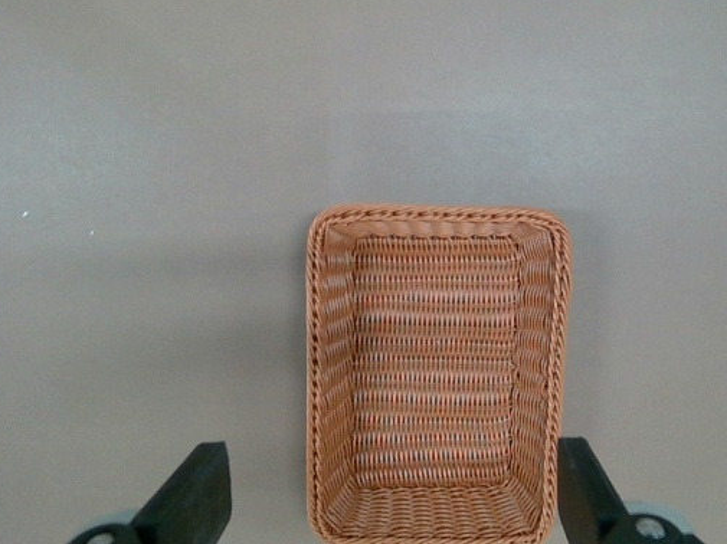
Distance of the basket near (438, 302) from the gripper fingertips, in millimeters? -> 418
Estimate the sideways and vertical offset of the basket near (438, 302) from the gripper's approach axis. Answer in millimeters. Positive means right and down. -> (22, 47)
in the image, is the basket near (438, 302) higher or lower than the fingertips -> higher
